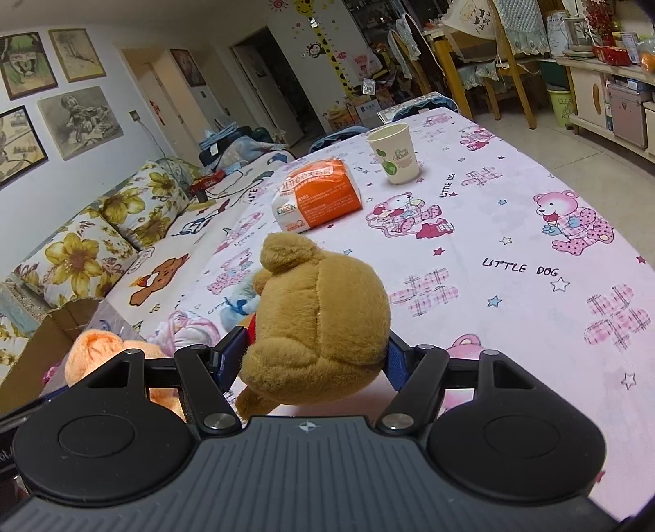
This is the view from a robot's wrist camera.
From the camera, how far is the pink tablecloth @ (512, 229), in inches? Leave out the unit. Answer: 8.8
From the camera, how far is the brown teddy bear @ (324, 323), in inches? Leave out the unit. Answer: 4.1
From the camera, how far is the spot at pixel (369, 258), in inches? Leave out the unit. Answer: 11.5
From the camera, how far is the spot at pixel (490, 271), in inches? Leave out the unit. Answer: 7.9
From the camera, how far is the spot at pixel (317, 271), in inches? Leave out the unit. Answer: 4.5
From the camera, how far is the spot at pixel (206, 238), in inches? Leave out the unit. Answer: 35.3
